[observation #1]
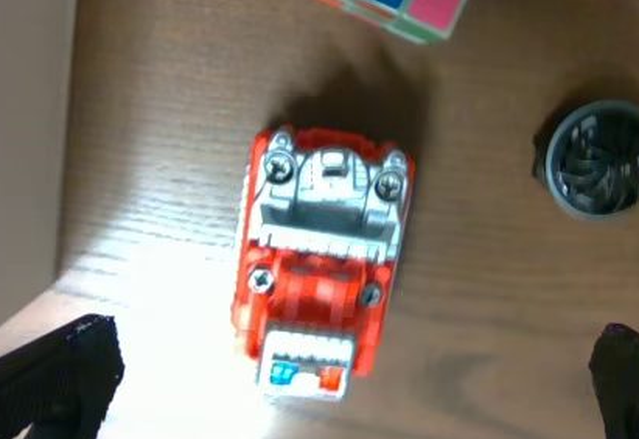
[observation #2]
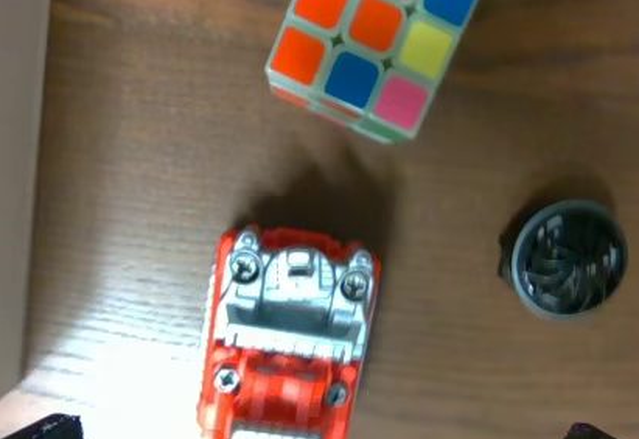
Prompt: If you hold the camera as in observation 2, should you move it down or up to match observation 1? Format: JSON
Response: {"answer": "down"}

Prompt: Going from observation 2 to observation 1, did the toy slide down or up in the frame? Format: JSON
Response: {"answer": "up"}

